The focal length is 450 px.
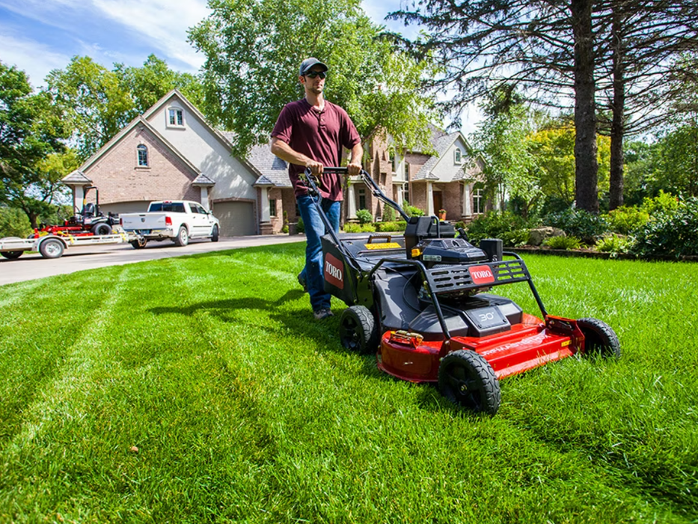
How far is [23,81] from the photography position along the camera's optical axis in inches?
1397

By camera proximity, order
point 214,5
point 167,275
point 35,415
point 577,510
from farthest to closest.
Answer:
point 214,5, point 167,275, point 35,415, point 577,510

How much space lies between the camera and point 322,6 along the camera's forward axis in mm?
15174

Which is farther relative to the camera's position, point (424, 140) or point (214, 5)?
point (424, 140)

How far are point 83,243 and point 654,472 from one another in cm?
1911

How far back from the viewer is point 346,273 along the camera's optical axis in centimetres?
356

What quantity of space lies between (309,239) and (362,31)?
1479cm

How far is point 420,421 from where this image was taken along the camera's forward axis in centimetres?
207

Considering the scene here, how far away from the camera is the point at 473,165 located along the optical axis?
96.8 feet

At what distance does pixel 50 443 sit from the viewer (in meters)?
2.01

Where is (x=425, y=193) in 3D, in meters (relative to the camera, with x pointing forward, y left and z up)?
(34.75, -5.99, 5.36)

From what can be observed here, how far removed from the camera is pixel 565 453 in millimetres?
1789

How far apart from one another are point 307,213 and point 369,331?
155 centimetres

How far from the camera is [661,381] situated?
224 centimetres

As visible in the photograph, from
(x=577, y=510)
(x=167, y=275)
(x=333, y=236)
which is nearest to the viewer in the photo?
(x=577, y=510)

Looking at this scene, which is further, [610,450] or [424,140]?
[424,140]

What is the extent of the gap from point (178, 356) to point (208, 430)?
1.22 m

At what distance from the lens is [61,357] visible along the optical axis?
327 cm

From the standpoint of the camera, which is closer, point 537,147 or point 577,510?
point 577,510

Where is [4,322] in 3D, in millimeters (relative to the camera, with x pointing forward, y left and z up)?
(4571, 3426, -601)

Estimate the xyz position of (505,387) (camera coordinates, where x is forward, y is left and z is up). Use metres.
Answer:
(2.33, -0.83, -0.66)

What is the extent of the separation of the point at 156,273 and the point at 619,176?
14.3 metres

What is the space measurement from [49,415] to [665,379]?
10.3 feet
